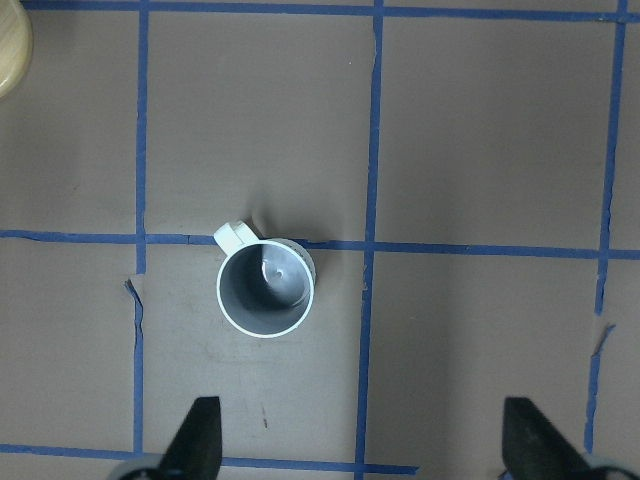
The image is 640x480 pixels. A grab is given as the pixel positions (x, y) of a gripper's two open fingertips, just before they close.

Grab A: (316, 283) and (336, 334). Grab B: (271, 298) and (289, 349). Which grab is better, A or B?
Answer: B

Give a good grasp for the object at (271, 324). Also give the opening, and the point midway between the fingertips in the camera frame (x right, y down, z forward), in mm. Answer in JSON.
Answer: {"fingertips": [[209, 306], [253, 289]], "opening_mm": 44, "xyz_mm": [-83, 51, 423]}

